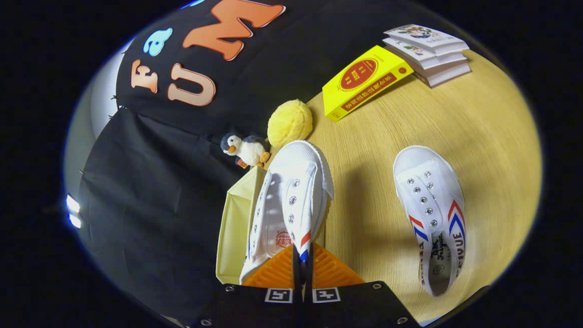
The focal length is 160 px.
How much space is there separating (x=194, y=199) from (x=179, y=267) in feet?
1.898

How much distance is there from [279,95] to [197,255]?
1199mm

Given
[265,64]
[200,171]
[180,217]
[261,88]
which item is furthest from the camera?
[200,171]

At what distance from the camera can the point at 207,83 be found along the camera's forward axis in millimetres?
658

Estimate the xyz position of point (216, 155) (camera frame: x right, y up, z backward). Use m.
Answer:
(-0.525, 0.076, -1.071)

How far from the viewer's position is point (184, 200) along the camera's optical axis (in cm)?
94.5

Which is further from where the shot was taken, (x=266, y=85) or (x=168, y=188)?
(x=168, y=188)

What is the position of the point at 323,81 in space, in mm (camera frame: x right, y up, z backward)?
(127, 399, -606)

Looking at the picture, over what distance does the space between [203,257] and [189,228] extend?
0.244 meters

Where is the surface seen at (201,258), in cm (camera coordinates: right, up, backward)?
(-62.8, -70.7, -81.0)

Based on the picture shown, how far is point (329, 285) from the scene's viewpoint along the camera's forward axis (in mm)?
67

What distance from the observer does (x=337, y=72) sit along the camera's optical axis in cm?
54.8

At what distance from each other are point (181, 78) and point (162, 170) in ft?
2.388

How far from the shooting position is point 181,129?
1.005 m

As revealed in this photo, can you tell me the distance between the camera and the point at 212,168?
3.675ft

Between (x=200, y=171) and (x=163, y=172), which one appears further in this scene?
(x=200, y=171)

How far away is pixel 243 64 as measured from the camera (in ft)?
1.816

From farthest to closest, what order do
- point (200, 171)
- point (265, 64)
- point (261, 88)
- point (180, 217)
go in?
point (200, 171), point (180, 217), point (261, 88), point (265, 64)

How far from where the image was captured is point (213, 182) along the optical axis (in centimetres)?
114.6

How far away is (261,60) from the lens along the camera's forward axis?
53.2cm

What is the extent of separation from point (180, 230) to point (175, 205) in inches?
7.62

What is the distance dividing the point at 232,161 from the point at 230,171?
87 millimetres
